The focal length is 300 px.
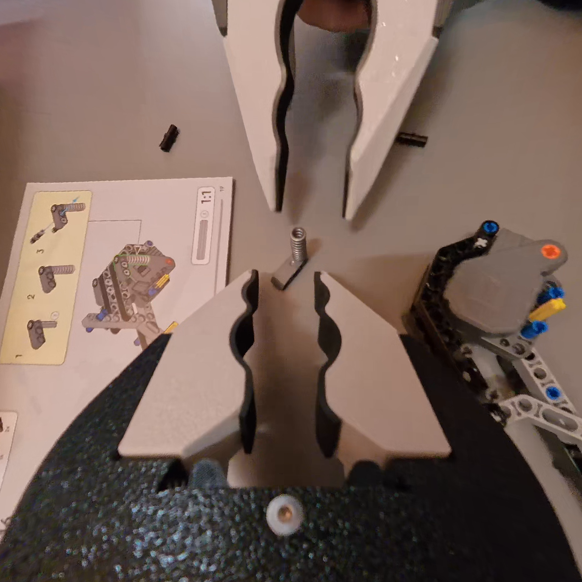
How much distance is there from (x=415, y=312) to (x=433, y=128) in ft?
0.37

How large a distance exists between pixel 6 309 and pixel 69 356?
4.8cm

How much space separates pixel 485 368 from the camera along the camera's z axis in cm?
14.4

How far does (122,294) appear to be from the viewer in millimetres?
165

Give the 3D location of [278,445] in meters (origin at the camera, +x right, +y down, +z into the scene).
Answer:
(-0.006, 0.074, 0.141)

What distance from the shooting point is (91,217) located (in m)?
0.18

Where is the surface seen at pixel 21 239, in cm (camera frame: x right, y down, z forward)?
(-15.7, -2.9, 17.7)

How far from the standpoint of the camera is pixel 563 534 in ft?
0.16

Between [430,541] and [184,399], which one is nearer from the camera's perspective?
[430,541]

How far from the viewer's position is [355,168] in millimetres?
125

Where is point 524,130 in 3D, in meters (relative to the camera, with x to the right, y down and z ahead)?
(0.130, -0.088, 0.176)

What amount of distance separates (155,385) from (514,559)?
79 mm

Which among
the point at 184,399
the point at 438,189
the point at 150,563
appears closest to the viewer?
the point at 150,563

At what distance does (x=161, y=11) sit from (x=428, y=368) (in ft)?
0.92

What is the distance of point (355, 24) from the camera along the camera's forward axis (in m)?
0.16

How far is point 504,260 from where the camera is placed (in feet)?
0.42

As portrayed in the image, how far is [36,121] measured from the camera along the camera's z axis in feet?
0.66

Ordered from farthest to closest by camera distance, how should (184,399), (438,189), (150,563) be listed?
(438,189) → (184,399) → (150,563)

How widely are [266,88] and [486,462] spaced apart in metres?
0.14

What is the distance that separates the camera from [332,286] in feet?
0.39

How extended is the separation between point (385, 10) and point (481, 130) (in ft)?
0.34

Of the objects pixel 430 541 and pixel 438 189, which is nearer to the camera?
pixel 430 541
